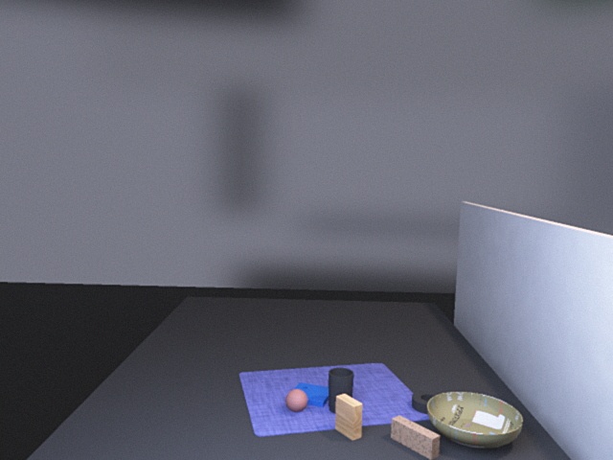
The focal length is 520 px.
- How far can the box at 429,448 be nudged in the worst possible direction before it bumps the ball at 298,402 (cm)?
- 17.0 centimeters
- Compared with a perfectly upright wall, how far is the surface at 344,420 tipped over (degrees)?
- 0°
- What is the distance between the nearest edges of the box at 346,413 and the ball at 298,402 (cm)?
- 7.7 centimeters
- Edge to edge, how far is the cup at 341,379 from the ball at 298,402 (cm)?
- 4.1 centimeters
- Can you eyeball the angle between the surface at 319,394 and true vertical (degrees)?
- 90°
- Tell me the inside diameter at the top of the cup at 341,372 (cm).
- 4.4 centimeters
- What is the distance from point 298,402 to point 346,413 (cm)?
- 11.1 centimeters
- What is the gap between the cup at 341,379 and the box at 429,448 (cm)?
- 10.9 centimeters
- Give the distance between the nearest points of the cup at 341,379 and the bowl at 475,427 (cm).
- 14.3 centimeters
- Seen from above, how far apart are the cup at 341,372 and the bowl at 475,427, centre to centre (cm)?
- 24.8 centimeters
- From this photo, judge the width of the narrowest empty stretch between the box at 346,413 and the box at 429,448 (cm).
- 5.3 centimeters
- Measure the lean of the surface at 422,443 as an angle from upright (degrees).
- 0°
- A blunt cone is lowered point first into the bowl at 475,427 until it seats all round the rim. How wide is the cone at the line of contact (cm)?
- 15.8 centimeters
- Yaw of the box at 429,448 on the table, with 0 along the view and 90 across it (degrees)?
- 39°
